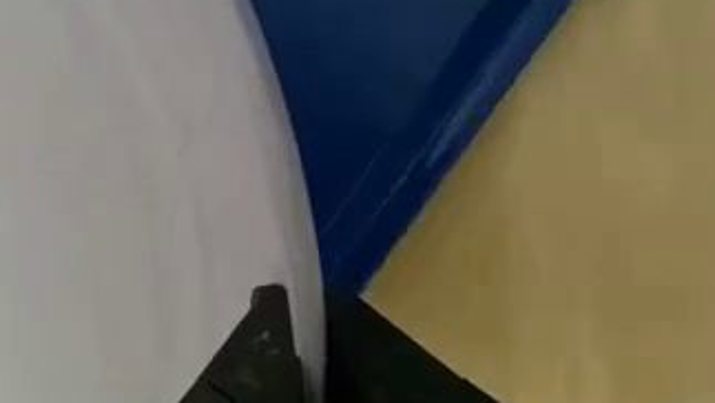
> Based on this photo, what's the distance between the spot at (585, 171) and the spot at (680, 215) (centimetres)? Answer in a sentence.
The distance is about 2.7 cm.
> Which is nearer to the camera, would you say: the spot at (421, 65) or the spot at (29, 153)? Answer in a sentence.
The spot at (29, 153) is nearer.
> How far away does the spot at (401, 76) sit from the point where this was shot (centimetres)? Tell me briefly.
Somewhere near 22.3 cm.
> What distance is the spot at (680, 215) from the camera at (centimetres)? Tell me briefly.
21.2 cm or so.
> What's the as-the-crow-flies distance from the spot at (552, 357) to the spot at (29, 153) (centimetres)? Tell me briefly.
About 15.6 cm apart.
